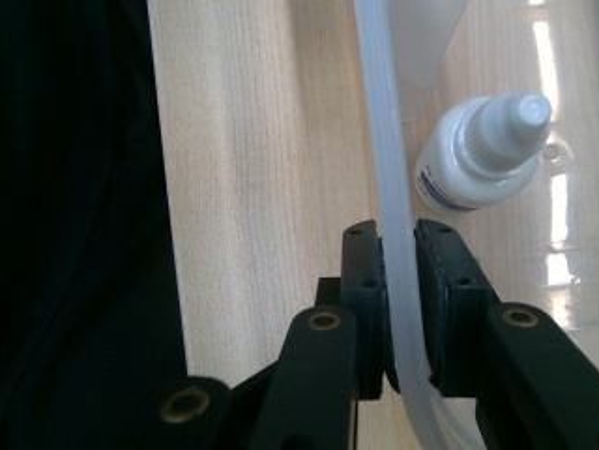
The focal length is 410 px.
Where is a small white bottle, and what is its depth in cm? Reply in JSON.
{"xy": [478, 162], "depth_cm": 10.0}
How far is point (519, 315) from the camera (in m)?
0.06
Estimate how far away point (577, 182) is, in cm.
16.5
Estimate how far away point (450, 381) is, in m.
0.07
